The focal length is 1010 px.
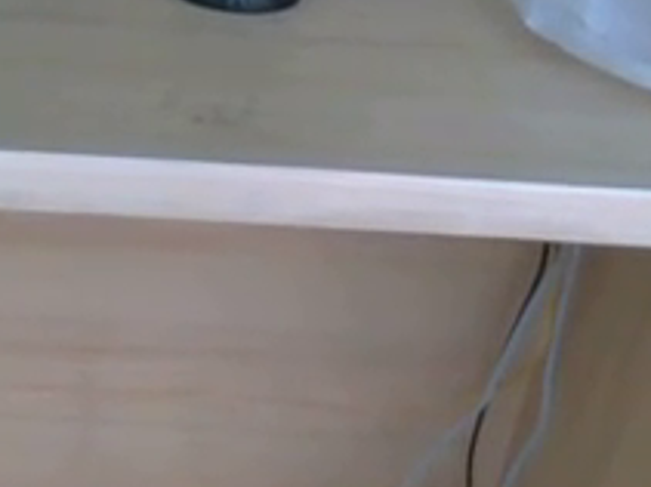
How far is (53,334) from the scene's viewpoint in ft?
2.772

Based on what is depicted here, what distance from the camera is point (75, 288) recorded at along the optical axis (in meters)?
0.819

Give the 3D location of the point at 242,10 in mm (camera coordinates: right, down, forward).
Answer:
(-35, -90, 405)

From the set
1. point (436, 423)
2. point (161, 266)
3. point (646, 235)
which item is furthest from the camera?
point (436, 423)

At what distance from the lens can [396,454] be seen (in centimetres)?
95.5

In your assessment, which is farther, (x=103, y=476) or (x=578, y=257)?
(x=103, y=476)

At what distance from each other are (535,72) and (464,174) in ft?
0.292

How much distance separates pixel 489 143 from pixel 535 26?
0.275ft

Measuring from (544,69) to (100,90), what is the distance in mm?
167

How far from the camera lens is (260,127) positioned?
32.3 centimetres

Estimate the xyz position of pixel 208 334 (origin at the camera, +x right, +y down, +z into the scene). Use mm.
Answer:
(-105, 80, 859)

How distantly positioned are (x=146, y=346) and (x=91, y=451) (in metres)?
0.142

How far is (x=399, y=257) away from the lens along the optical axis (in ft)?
2.735

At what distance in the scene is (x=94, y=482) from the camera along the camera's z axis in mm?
944

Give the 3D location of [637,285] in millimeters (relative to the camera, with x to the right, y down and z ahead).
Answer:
(221, 32, 737)

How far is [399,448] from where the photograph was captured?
95.0 cm

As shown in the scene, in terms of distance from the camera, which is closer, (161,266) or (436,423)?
(161,266)

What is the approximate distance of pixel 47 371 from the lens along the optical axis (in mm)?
865

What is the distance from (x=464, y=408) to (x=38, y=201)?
67.8cm

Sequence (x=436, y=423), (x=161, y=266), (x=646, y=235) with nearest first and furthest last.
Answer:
1. (x=646, y=235)
2. (x=161, y=266)
3. (x=436, y=423)

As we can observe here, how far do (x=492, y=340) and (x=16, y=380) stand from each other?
42.2cm

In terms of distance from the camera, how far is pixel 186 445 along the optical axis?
92.7cm
